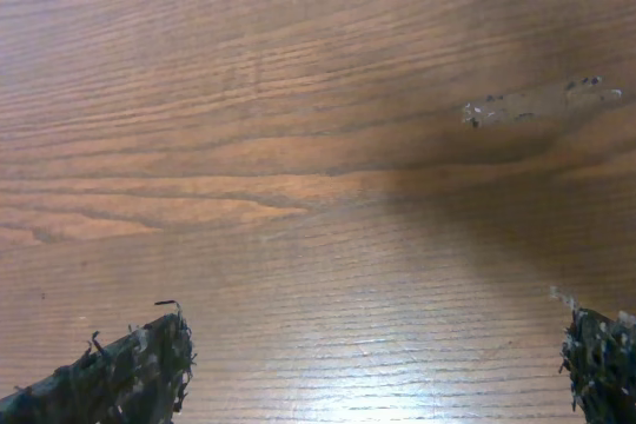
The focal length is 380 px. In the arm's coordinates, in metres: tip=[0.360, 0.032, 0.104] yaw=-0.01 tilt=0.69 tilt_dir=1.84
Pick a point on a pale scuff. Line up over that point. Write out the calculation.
Pale scuff: at (536, 100)
Where the gripper would land: (416, 323)
Error right in the image ≈ 0.070 m
Error up in the image ≈ 0.119 m
Image right, in the arm's axes = (cos(yaw), sin(yaw)) = (cos(-0.01), sin(-0.01)) = (1.000, -0.010)
Image up, in the arm's axes = (-sin(yaw), cos(yaw)) = (0.010, 1.000)
Move = error right × image right + error up × image up = 0.070 × (1.000, -0.010) + 0.119 × (0.010, 1.000) = (0.071, 0.118) m
Goal = tip + move = (0.360, 0.032) + (0.071, 0.118) = (0.431, 0.150) m
Distance to move = √(0.071² + 0.118²) = 0.138 m
Lined up to begin with (within 0.02 m)? 0.138 ≥ 0.02, so no
